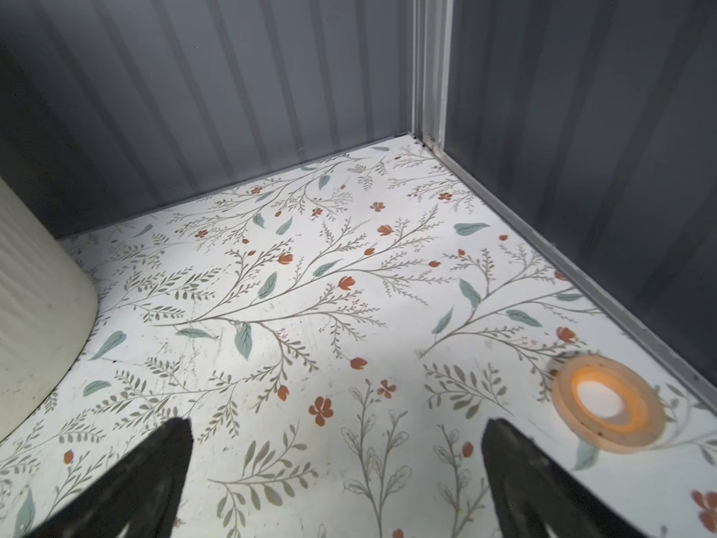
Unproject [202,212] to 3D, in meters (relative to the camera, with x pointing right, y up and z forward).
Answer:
(-0.206, 0.070, 0.383)

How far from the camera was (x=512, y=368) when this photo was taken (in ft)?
0.683

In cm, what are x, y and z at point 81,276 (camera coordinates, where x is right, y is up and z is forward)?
(-27.9, -0.7, 28.5)

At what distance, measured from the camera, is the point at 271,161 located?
458mm

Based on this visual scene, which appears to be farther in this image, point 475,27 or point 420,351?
point 475,27

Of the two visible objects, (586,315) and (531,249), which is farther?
(531,249)

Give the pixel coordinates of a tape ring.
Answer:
[607, 402]

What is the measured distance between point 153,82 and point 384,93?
30.7 cm

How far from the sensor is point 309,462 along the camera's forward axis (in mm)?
184

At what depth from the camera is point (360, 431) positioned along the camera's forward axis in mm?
192

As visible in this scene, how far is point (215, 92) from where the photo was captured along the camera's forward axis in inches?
14.77

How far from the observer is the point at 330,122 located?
0.448 meters

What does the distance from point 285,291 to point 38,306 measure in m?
0.193

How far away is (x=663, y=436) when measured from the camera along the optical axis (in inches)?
6.93

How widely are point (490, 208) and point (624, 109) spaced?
0.382 ft

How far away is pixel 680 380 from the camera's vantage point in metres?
0.193

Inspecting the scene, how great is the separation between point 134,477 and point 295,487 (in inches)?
5.31

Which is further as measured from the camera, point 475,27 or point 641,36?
point 475,27
